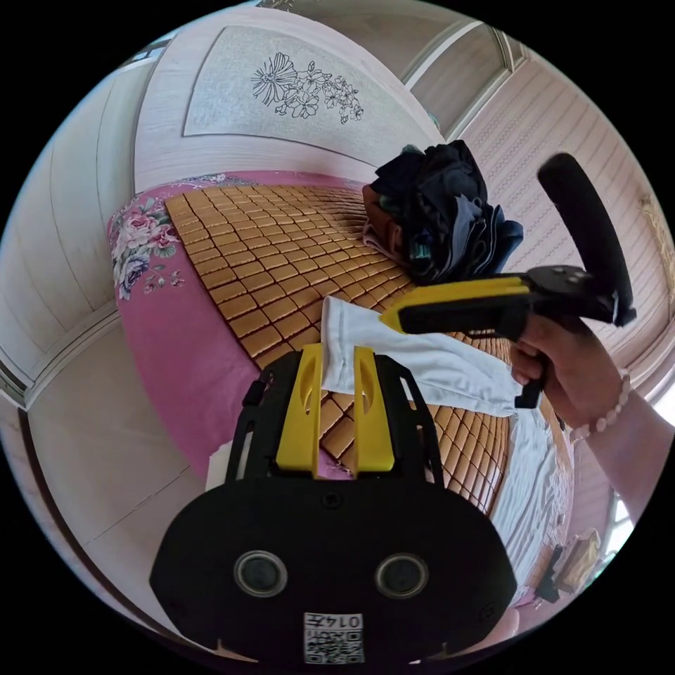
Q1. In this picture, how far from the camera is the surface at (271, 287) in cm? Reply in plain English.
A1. Looking through the camera, the surface at (271, 287) is about 27.9 cm away.

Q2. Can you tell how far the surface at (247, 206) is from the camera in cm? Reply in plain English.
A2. In this image, the depth of the surface at (247, 206) is roughly 36.1 cm.

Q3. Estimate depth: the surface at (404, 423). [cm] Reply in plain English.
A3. Seen from the camera, the surface at (404, 423) lies at a depth of 7.3 cm.

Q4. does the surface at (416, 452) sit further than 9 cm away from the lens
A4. No.

